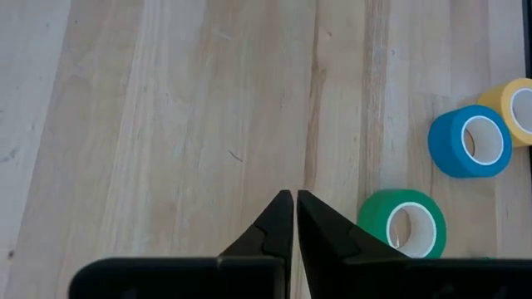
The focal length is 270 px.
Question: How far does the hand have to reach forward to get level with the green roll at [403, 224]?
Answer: about 3.8 in

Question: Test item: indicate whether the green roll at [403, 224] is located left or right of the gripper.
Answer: right

